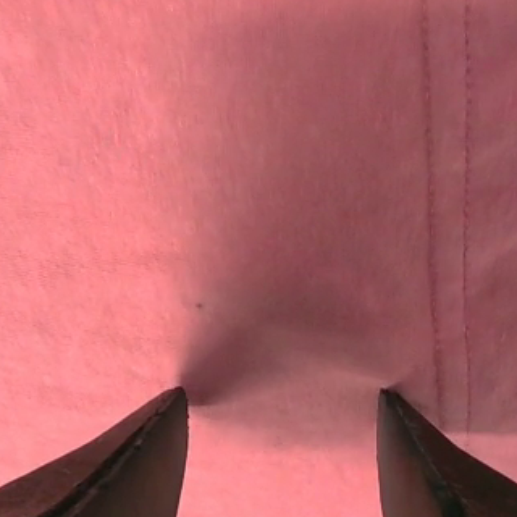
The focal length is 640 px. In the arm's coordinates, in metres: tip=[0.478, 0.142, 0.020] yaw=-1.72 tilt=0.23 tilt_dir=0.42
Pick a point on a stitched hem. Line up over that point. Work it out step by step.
Stitched hem: at (448, 183)
Where the gripper would land: (280, 401)
Gap right in the image ≈ 0.031 m
Gap up in the image ≈ 0.057 m
Image right, in the arm's axes = (cos(yaw), sin(yaw)) = (cos(-1.72), sin(-1.72)) = (-0.149, -0.989)
Image up, in the arm's axes = (-sin(yaw), cos(yaw)) = (0.989, -0.149)
Move = gap right × image right + gap up × image up = 0.031 × (-0.149, -0.989) + 0.057 × (0.989, -0.149) = (0.052, -0.039) m
Target = tip + move = (0.478, 0.142) + (0.052, -0.039) = (0.530, 0.103) m
Length of the move = √(0.052² + (-0.039)²) = 0.065 m
Lined up to begin with (within 0.02 m)? 0.065 ≥ 0.02, so no
